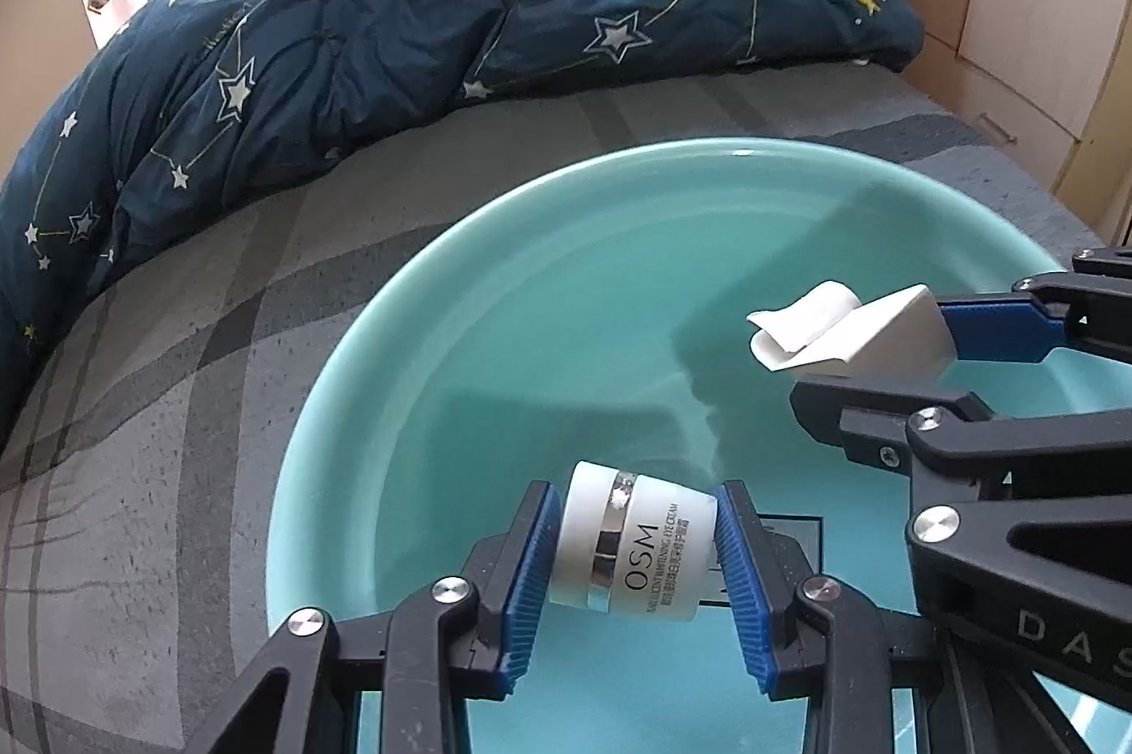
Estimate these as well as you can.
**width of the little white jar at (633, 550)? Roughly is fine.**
Around 3 centimetres

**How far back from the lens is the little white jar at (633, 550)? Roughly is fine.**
Around 10 centimetres

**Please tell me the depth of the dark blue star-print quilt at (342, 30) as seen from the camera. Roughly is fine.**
Around 30 centimetres

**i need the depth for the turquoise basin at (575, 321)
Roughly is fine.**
Around 19 centimetres

